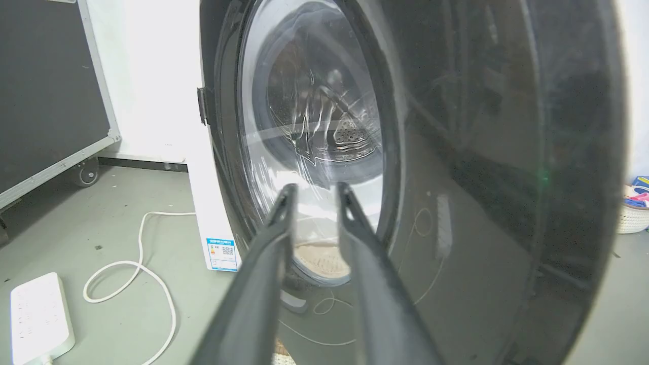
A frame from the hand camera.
Work out which of the spot at pixel (140, 118) and the spot at pixel (146, 283) is closer to the camera. Use a full sentence. Answer: In this photo, of the spot at pixel (140, 118) and the spot at pixel (146, 283), the one closer to the camera is the spot at pixel (146, 283).
If I'm looking through this camera, how far away is the black wheeled case at (45, 101) (centimetres)? Use a full sentence. Answer: The distance from the camera to the black wheeled case at (45, 101) is 75.0 centimetres.
Which is nearer in depth, the spot at pixel (59, 277) or the spot at pixel (144, 114)? Use a full sentence. Answer: When the spot at pixel (59, 277) and the spot at pixel (144, 114) are compared by distance to the camera, the closer is the spot at pixel (59, 277).
Is the spot at pixel (53, 219) nearer the camera than the spot at pixel (102, 194) is? Answer yes or no. Answer: yes
Distance of the spot at pixel (96, 86) from camera < 46 centimetres? Answer yes or no. Answer: no
